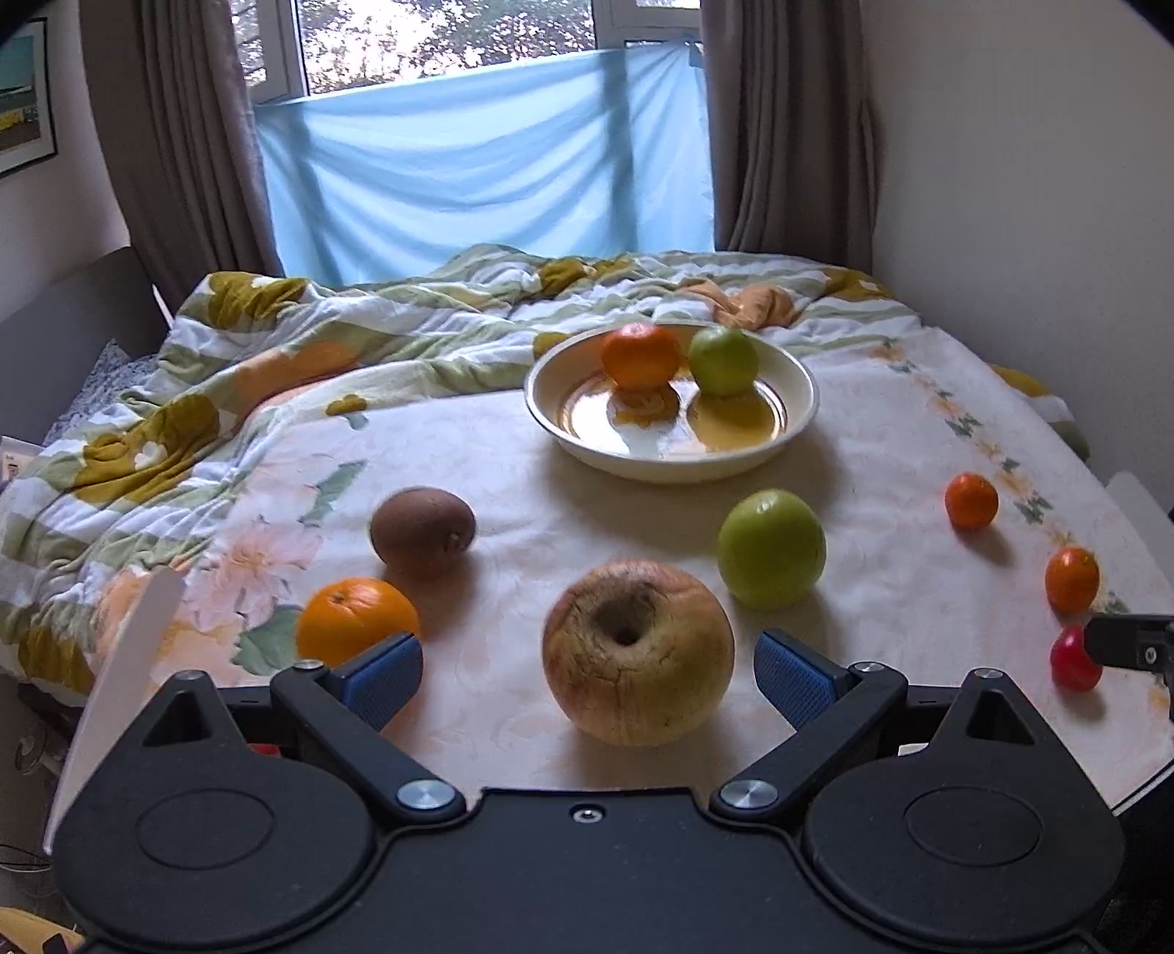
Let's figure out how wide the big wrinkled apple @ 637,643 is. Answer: approx. 68 mm
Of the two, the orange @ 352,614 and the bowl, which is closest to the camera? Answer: the orange
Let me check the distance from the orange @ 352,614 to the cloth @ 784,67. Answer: approx. 1510 mm
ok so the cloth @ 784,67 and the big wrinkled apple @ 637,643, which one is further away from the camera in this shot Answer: the cloth
